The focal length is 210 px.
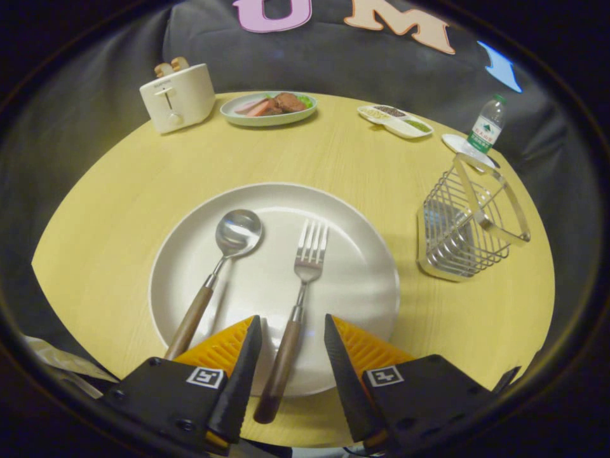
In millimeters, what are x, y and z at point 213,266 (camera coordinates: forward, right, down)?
(185, -89, 41)

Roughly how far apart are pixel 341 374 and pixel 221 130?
0.459 metres

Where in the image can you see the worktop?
(109, 210)

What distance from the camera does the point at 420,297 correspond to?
184 millimetres

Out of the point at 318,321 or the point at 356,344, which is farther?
the point at 318,321

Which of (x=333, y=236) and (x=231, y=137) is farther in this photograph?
(x=231, y=137)

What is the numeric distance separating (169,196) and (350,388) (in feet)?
1.036

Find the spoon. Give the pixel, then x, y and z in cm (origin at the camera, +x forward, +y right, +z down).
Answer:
(239,231), at (20.2, -6.5, 0.3)

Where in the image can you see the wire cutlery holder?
(468, 226)

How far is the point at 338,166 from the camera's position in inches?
11.49

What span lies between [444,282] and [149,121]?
84.5 centimetres

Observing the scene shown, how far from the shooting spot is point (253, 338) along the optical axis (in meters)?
0.111

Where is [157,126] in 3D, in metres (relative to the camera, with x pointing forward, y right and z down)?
(0.330, -0.332, -0.275)

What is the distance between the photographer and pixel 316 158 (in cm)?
30.1

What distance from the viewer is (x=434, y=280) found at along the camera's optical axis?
0.637 feet

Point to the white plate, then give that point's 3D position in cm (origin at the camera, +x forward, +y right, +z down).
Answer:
(360, 229), at (20.2, 5.5, 0.0)

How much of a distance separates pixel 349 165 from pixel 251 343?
28.3 cm

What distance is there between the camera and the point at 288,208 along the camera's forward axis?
22.7 centimetres

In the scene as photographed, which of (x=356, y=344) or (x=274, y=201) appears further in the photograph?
(x=274, y=201)

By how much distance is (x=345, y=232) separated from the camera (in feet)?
0.690

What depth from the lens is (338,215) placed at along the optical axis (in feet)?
0.702
